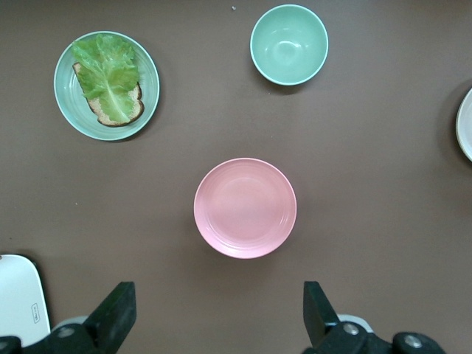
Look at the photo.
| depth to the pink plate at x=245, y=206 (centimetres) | 57.0 |
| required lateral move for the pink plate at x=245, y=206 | right |
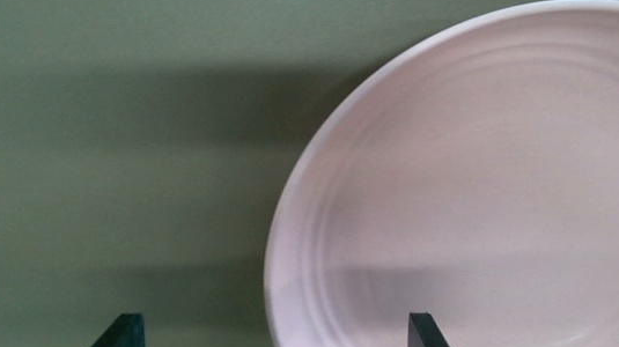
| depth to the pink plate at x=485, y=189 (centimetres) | 17.1 |
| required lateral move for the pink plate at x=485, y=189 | right |
